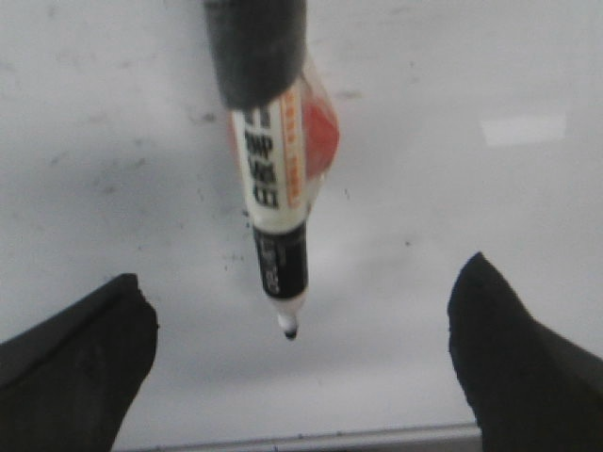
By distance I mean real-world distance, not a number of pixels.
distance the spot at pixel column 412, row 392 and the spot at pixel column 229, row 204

~159 mm

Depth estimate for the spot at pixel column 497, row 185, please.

~147 mm

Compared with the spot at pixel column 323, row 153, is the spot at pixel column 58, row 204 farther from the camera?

Yes

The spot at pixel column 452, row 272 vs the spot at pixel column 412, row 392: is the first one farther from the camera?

No

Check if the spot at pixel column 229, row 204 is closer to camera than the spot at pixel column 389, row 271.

Yes

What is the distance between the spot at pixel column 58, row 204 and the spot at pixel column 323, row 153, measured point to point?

~89 mm

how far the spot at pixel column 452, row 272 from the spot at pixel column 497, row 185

~43 mm

